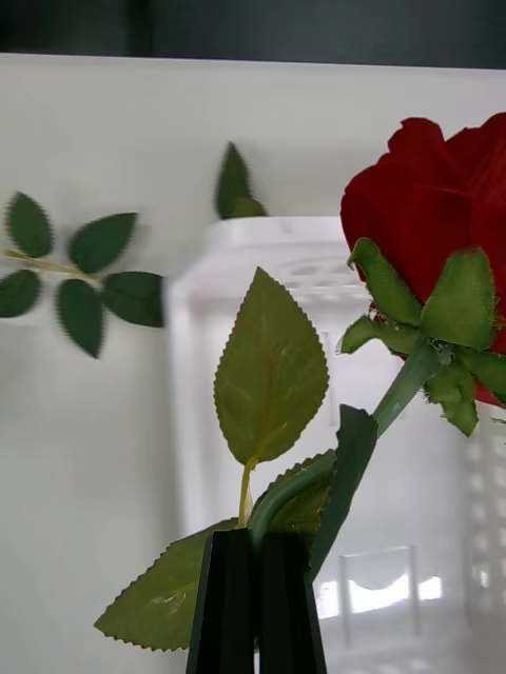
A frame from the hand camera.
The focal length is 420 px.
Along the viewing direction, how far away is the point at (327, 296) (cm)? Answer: I'd say 31.6 cm.
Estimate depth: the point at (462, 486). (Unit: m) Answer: Depth: 0.341 m.
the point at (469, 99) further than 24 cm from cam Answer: yes
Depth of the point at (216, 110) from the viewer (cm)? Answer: Estimated at 32.7 cm.
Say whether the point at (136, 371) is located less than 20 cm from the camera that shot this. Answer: no
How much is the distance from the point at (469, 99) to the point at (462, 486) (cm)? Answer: Close to 33.2 cm.
